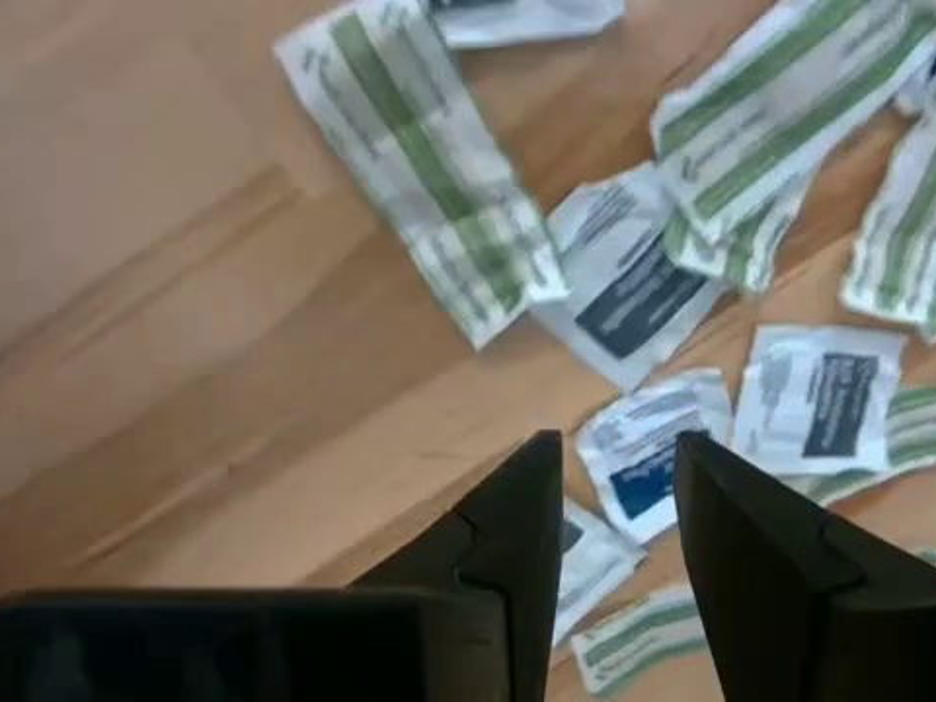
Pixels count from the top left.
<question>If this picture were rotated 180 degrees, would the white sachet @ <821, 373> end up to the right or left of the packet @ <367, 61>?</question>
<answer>left</answer>
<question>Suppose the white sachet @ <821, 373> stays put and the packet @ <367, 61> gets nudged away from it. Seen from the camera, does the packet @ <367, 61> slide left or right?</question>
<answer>left</answer>
